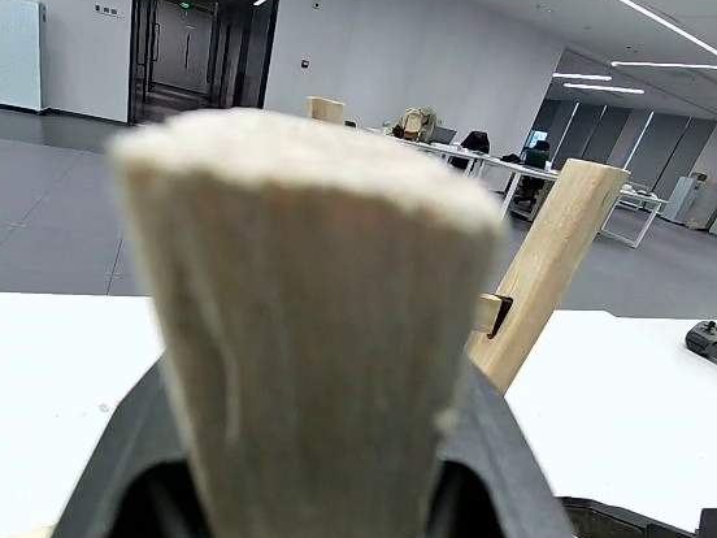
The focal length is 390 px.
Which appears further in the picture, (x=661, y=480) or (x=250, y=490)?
(x=661, y=480)

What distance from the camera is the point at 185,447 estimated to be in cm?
5.5

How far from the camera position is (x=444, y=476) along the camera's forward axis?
0.059 meters

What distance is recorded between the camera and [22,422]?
0.792 feet

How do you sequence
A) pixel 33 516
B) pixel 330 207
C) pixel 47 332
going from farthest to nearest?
pixel 47 332 > pixel 33 516 > pixel 330 207

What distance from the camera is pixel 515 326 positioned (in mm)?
230

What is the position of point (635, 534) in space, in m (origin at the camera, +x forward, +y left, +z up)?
(0.204, -0.138, -0.133)

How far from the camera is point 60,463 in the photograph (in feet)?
0.744

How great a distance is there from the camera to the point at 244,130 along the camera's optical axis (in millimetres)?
53

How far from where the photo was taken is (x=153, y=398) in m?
0.061

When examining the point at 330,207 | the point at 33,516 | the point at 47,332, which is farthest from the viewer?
the point at 47,332

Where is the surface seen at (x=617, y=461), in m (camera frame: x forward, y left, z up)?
(0.378, -0.238, -0.178)

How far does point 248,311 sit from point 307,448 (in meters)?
0.021

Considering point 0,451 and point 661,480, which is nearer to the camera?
point 0,451

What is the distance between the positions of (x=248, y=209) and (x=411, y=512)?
4.9 cm

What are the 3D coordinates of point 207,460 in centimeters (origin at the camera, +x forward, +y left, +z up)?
(5.3, 2.1, -2.6)

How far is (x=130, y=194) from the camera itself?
4.4cm

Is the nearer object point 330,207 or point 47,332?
point 330,207

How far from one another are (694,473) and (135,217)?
0.531 m

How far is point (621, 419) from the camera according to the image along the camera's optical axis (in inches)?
17.42

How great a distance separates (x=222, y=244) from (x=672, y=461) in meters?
0.515

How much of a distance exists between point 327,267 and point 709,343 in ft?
2.717

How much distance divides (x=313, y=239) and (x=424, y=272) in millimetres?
14
